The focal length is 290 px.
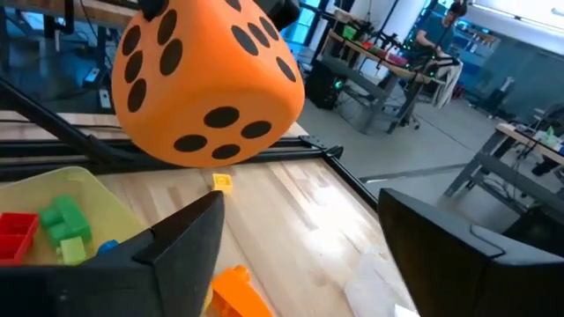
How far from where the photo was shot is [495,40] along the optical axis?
15.252 ft

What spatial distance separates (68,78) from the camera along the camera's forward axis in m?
2.02

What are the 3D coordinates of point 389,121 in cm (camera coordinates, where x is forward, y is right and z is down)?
(385.4, 145.8, -46.6)

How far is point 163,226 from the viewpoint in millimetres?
76

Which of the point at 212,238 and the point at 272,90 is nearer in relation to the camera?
the point at 212,238

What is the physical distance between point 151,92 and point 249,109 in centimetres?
4.4

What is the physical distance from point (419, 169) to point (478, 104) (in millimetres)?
2526

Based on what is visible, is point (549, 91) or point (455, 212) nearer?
point (455, 212)

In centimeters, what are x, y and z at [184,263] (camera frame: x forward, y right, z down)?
(7.2, -2.4, 2.7)

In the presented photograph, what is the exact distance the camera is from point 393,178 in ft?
9.47

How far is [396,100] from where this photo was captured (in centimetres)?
372.4

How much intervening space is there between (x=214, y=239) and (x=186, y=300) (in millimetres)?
23

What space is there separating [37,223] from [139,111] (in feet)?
1.06

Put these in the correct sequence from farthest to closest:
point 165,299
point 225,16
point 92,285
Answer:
1. point 225,16
2. point 165,299
3. point 92,285

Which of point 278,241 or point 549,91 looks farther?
point 549,91

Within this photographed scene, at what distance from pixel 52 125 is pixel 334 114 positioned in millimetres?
3654

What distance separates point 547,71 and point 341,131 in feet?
11.05

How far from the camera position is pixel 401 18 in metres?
4.20

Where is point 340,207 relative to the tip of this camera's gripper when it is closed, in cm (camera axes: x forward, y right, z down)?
(51.2, 11.9, 9.1)

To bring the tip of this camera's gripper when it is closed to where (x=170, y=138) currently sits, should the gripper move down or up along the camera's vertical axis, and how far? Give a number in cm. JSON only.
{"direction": "up", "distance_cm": 2.7}

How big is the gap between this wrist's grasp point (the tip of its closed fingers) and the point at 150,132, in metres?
0.08

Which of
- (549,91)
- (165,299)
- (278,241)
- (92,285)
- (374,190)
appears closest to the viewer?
(92,285)

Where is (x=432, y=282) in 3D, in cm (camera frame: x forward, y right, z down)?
(7.7, 4.1, 3.4)

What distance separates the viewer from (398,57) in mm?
3566

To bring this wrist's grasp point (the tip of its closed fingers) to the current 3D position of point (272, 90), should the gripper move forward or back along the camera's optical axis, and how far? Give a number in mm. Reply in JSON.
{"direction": "forward", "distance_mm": 24}

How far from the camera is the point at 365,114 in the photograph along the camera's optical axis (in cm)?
370.7

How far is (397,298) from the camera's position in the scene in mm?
467
